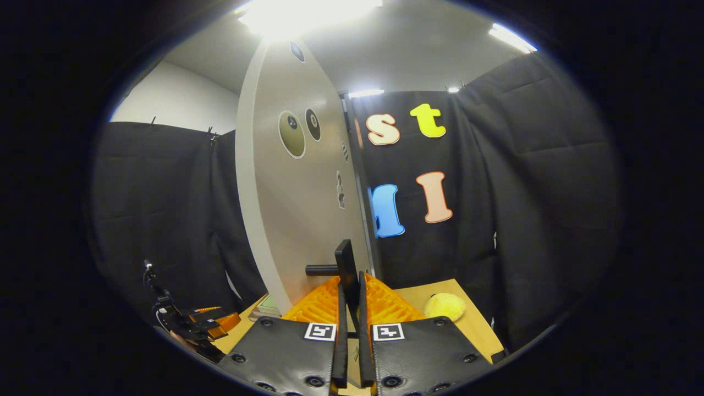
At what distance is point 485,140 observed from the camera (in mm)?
728

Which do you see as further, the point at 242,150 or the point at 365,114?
the point at 365,114

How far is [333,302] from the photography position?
0.093 metres

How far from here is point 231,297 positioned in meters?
0.796

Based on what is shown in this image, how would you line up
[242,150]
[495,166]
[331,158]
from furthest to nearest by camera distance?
[495,166] → [331,158] → [242,150]

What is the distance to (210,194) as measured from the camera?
2.762ft

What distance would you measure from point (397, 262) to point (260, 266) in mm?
922

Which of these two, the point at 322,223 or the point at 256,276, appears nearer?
the point at 322,223

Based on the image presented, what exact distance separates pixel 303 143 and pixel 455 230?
974mm

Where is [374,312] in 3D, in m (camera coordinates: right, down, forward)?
(0.012, 0.071, 0.081)

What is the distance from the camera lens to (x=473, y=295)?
29.72 inches

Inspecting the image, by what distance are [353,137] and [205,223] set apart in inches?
41.75

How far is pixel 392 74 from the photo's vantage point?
101.5 cm

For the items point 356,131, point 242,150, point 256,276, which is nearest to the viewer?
point 242,150

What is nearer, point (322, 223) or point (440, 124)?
point (322, 223)

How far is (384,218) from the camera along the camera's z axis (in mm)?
893

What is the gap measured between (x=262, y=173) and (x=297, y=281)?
9.0 cm

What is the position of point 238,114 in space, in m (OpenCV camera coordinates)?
(-0.081, -0.071, 0.090)

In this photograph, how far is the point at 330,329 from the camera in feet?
0.198

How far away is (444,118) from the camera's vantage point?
0.895 m

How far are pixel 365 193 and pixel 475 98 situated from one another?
3.422 ft

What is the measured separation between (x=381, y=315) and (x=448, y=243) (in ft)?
3.178

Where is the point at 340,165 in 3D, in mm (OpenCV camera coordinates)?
(-22, -72, 294)
